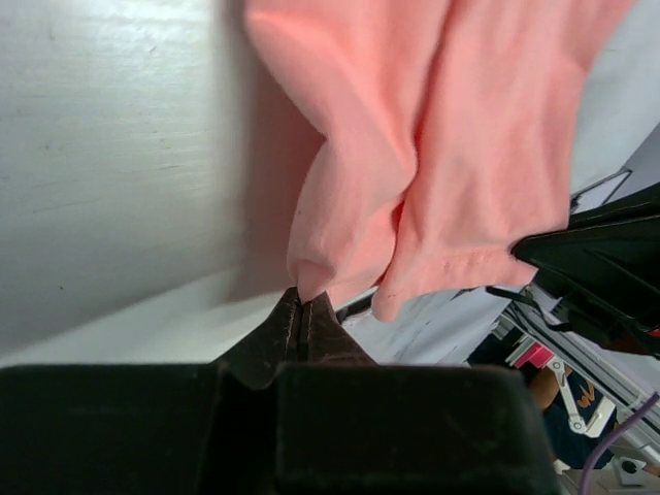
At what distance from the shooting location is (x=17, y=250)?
97 millimetres

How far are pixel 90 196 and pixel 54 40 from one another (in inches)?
1.44

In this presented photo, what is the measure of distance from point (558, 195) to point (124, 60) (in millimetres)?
211

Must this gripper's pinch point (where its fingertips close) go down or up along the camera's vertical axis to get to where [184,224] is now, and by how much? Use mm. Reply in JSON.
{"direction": "up", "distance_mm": 25}

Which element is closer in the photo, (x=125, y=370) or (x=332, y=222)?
(x=125, y=370)

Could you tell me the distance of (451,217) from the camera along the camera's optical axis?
194 millimetres

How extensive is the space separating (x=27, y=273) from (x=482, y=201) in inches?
7.07

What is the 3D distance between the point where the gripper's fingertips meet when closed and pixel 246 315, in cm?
4.8

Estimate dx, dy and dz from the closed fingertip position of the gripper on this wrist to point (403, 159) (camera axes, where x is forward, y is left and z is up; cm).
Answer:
(0.4, -3.6, 5.2)

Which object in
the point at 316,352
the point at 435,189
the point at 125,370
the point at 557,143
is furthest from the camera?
the point at 557,143

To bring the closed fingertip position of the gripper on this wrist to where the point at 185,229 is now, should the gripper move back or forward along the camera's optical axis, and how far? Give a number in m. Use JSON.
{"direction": "back", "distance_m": 0.022}

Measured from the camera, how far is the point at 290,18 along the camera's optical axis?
0.327ft

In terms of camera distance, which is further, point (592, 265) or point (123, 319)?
point (592, 265)

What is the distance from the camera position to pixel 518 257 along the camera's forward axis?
0.758 feet

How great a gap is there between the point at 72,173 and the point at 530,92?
18.6 cm

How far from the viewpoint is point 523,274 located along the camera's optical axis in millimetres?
248

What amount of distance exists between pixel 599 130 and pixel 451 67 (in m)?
0.29

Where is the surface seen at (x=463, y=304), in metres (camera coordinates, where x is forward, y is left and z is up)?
(0.500, -0.175, -0.066)

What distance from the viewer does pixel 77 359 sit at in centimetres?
13.5

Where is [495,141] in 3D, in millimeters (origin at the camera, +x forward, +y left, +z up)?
(184, -79, 50)

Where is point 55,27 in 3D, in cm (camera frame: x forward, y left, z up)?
(7.4, 4.9, 4.1)

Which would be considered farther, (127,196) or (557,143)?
(557,143)

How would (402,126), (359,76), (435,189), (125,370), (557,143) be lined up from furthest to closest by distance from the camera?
(557,143) > (435,189) > (402,126) > (359,76) > (125,370)

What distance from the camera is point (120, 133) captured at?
0.309 feet

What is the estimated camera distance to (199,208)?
0.412 ft

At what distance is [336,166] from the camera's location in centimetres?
12.8
